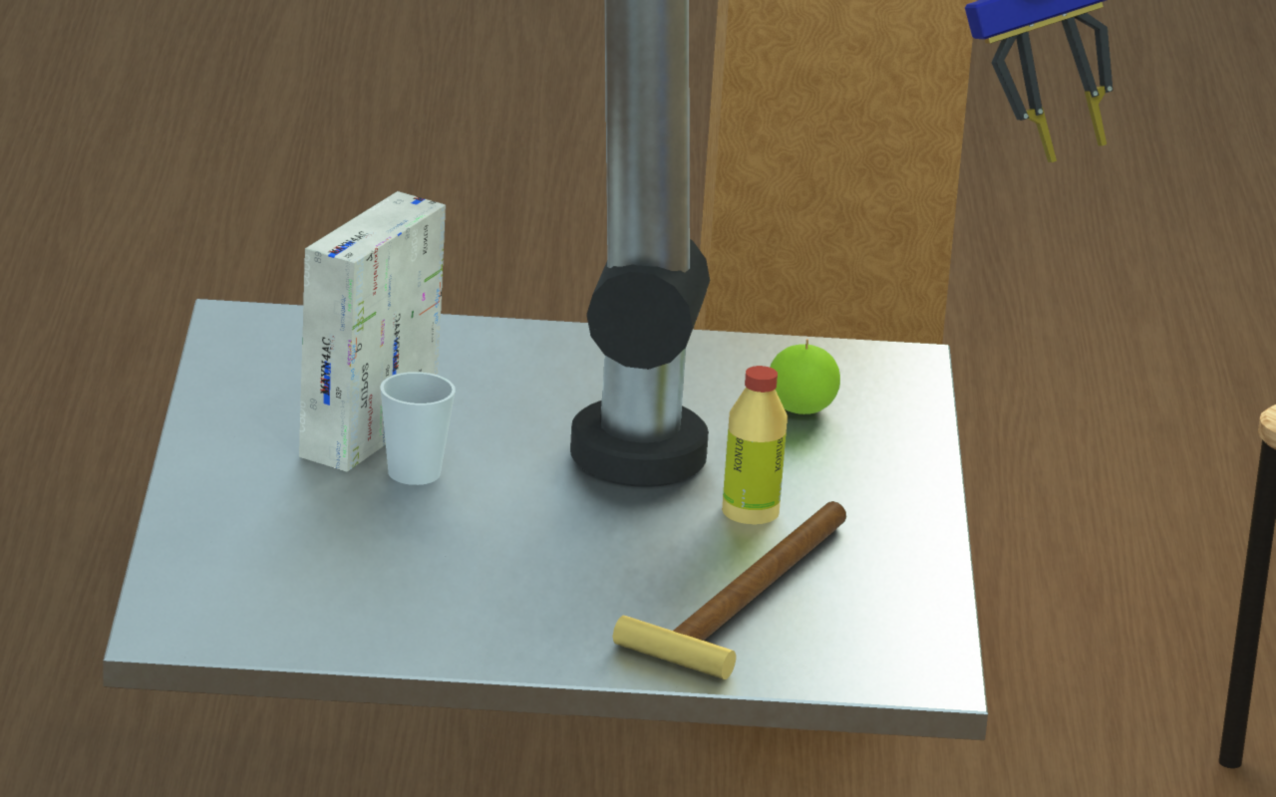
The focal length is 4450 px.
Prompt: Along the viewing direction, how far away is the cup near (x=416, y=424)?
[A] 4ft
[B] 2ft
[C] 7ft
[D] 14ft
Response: [D] 14ft

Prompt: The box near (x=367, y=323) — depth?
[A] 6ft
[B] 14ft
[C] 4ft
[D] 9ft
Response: [B] 14ft

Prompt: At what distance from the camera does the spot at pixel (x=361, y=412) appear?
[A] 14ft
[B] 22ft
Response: [A] 14ft

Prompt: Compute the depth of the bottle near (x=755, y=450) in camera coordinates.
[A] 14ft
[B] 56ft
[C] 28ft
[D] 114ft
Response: [A] 14ft

